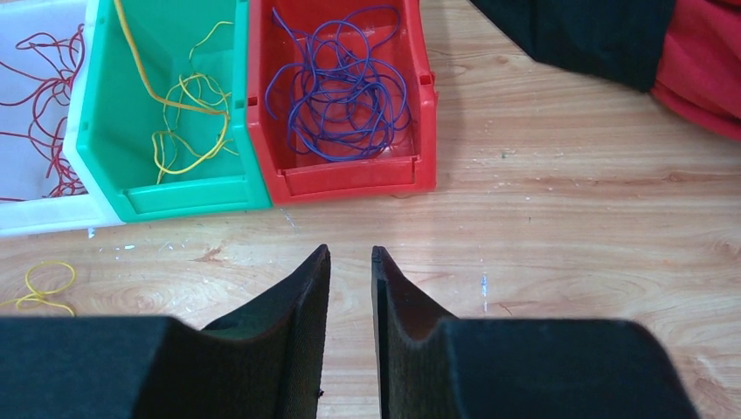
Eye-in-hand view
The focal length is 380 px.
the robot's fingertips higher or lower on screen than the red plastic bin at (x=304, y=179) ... lower
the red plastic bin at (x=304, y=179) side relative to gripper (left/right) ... left
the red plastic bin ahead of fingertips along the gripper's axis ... 10.6 centimeters
